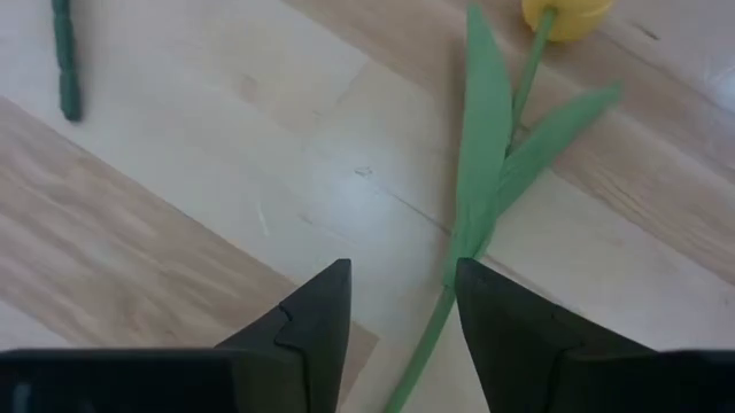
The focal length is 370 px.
- What is the Euclidean distance between point x=523, y=249 and point x=133, y=22?
a. 28.5 cm
b. 9.2 cm
c. 5.3 cm
d. 16.2 cm
- d. 16.2 cm
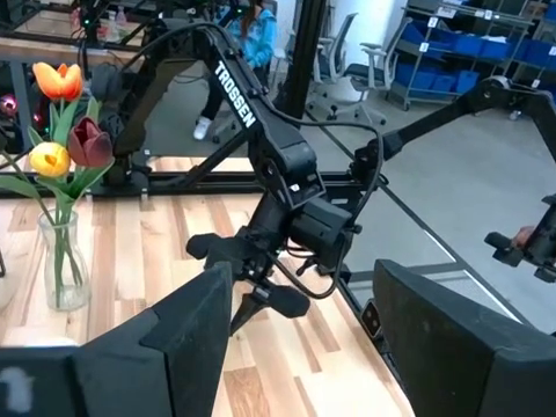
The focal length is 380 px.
- What is the Euclidean distance between point x=89, y=59 and point x=2, y=143?
a. 159.1 cm
b. 108.6 cm
c. 50.6 cm
d. 74.1 cm
- a. 159.1 cm
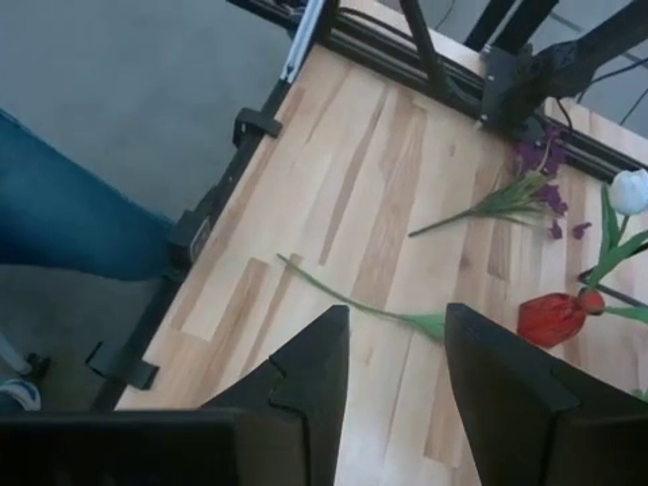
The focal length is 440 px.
- What is the Euclidean distance between point x=269, y=54 and point x=123, y=23?
a. 29.6 cm
b. 56.0 cm
- b. 56.0 cm
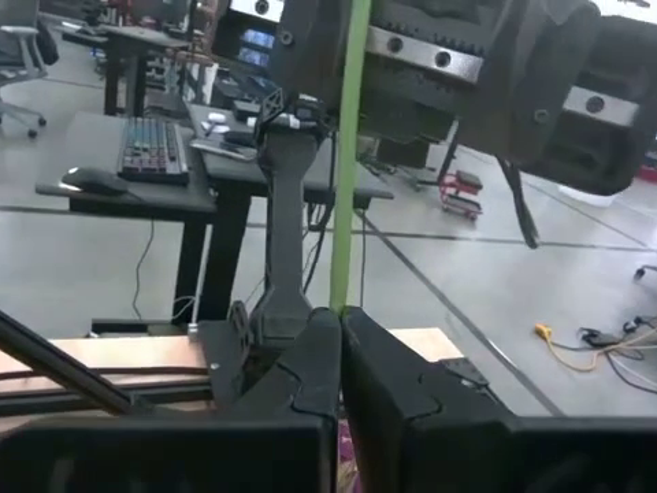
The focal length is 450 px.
- What is the Euclidean distance between point x=403, y=404 and point x=550, y=245?
a. 457.7 cm
b. 310.1 cm
c. 142.4 cm
d. 210.1 cm
- a. 457.7 cm
